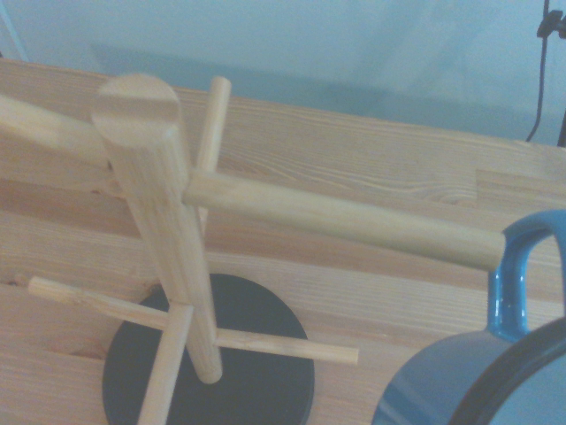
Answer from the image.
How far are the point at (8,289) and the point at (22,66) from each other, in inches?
10 inches.
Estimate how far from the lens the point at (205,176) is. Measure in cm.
15 centimeters.
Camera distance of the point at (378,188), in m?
0.51 meters.
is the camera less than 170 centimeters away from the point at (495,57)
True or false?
True.
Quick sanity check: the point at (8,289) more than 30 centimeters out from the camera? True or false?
True.
